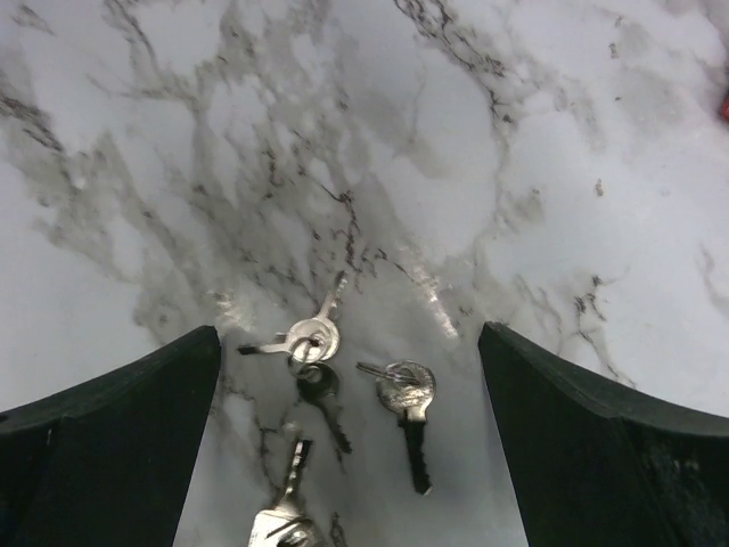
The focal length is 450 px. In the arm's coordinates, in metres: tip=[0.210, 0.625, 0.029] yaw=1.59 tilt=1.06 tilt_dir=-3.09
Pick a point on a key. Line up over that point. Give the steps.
Key: pixel (317, 386)
Going straight down, the gripper lands at: (351, 336)
Gap right in the image ≈ -0.012 m
Gap up in the image ≈ -0.017 m
Image right, in the arm's axes = (cos(yaw), sin(yaw)) = (cos(1.59), sin(1.59)) = (-0.019, 1.000)
Image up, in the arm's axes = (-sin(yaw), cos(yaw)) = (-1.000, -0.019)
Move = gap right × image right + gap up × image up = -0.012 × (-0.019, 1.000) + (-0.017) × (-1.000, -0.019) = (0.017, -0.012) m
Target = tip + move = (0.210, 0.625) + (0.017, -0.012) = (0.227, 0.613) m
Length of the move = √(0.017² + (-0.012)²) = 0.021 m
Lined up before moving (within 0.02 m)? 0.021 ≥ 0.02, so no
